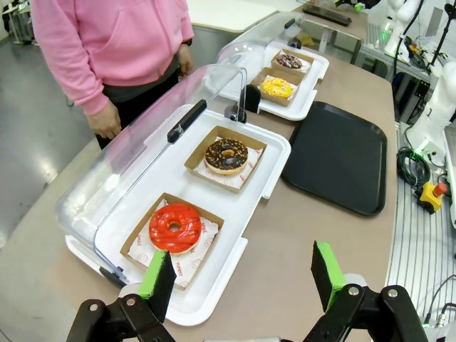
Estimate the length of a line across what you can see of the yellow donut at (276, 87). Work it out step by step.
Physical size ≈ 9.0 cm
Edge pixels: (262, 83), (292, 90)
Size in the image = √((292 - 262)² + (90 - 83)²) = 31 px
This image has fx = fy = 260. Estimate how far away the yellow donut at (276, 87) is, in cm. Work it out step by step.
Depth = focal length · physical size / size in the image = 260 · 9.0 / 31 = 75.5 cm
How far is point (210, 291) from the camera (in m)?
0.381
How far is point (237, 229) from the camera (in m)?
0.466
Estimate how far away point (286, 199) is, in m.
0.522
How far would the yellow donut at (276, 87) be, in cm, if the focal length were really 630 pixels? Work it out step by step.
Depth = focal length · physical size / size in the image = 630 · 9.0 / 31 = 182.9 cm
